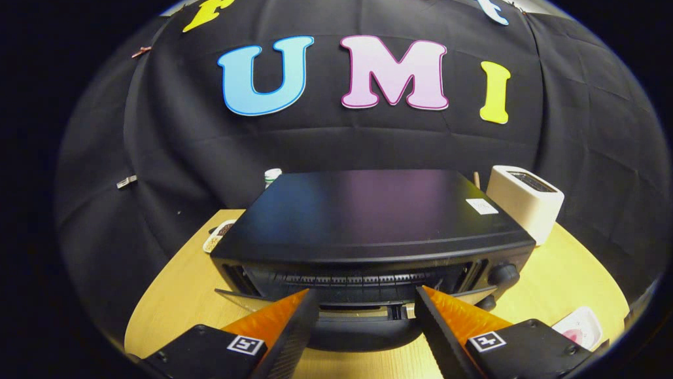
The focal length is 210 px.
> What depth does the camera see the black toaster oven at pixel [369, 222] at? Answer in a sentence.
The black toaster oven at pixel [369, 222] sits 212 mm from the camera.
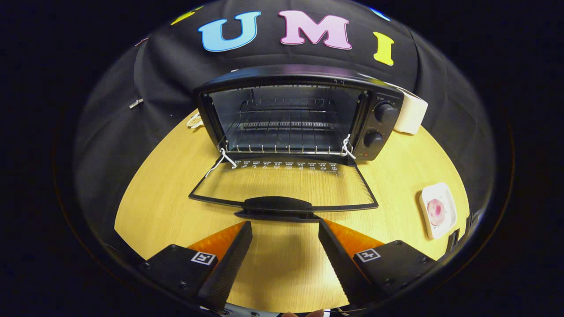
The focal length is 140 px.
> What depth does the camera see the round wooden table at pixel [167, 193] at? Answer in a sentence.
The round wooden table at pixel [167, 193] sits 268 mm from the camera.
